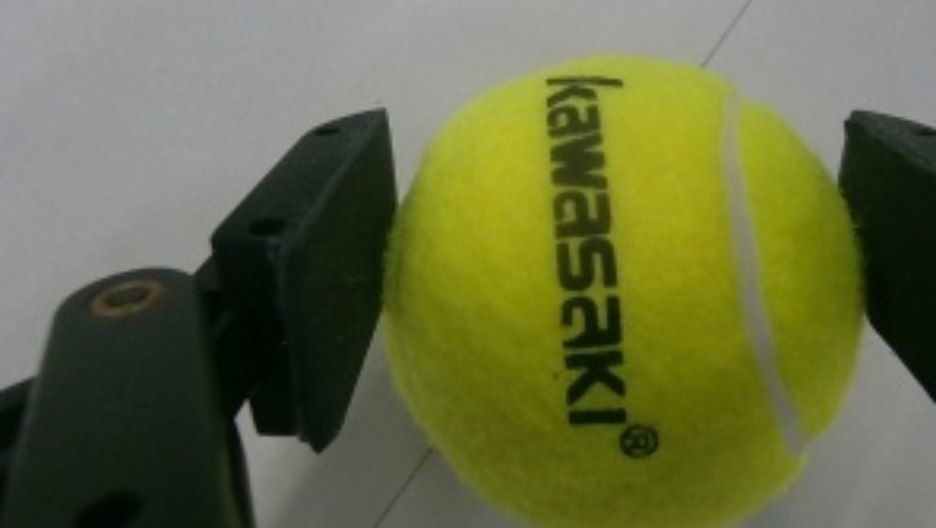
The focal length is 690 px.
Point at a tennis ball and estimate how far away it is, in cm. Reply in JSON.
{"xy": [624, 298], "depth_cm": 6.3}
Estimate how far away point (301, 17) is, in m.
0.132
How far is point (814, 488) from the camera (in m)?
0.132
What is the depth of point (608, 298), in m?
0.063
